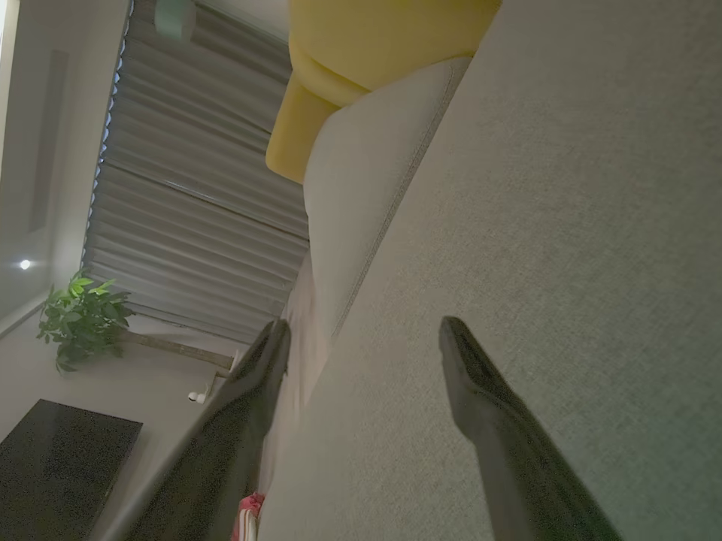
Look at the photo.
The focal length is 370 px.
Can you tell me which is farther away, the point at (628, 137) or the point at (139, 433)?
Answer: The point at (139, 433)
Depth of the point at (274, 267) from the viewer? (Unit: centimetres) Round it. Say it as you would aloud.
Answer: Four hundred centimetres
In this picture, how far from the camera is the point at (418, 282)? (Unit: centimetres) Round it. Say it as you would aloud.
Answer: Twenty-nine centimetres
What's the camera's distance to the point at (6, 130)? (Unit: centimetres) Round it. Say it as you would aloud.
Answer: Two hundred fifty-eight centimetres
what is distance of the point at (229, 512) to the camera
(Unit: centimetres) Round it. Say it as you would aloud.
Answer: Six centimetres
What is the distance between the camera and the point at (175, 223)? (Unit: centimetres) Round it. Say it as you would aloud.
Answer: Three hundred sixty-nine centimetres
